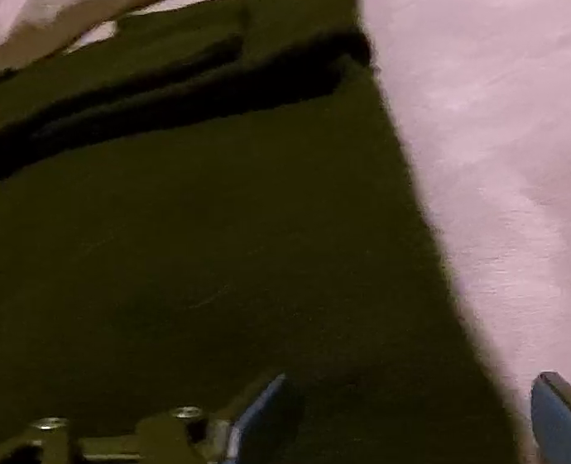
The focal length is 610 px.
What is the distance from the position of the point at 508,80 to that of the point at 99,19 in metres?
0.548

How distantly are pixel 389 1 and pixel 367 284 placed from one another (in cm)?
32.0

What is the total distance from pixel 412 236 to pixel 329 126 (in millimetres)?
102

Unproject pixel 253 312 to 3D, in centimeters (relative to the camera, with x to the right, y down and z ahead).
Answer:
(-1.2, 2.9, 22.2)

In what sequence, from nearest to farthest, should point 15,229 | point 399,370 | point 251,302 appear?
point 399,370 < point 251,302 < point 15,229

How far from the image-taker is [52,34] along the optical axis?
68.2cm

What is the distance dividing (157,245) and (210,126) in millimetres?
107

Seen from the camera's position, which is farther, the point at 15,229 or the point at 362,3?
the point at 362,3

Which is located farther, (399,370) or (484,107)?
(484,107)

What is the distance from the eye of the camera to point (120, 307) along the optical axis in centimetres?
24.9

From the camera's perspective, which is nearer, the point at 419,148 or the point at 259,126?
the point at 419,148

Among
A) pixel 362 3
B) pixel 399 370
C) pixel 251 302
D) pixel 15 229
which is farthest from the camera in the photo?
pixel 362 3

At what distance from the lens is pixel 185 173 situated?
1.045ft

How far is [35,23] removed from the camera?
26.34 inches

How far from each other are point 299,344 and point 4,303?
162 mm

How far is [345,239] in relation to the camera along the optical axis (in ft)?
0.760

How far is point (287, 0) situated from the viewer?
0.461 m

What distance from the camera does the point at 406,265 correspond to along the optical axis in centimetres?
21.0

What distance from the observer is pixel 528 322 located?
0.189 metres

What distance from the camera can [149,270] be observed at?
0.857 ft

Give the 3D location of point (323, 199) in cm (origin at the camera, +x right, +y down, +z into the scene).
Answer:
(1.6, -1.3, 25.5)

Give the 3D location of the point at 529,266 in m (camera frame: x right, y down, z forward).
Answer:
(0.086, 0.012, 0.207)

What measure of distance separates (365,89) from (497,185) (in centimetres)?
10.3
